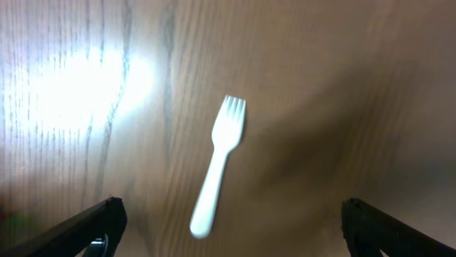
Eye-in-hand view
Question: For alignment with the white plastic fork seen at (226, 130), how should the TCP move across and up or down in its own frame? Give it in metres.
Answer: It's 0.002 metres left and 0.033 metres down.

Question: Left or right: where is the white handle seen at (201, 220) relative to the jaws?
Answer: Left, no doubt.

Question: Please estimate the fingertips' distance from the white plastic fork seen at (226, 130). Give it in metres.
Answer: I estimate 0.144 metres.

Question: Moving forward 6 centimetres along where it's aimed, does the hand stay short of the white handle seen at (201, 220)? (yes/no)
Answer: Yes.

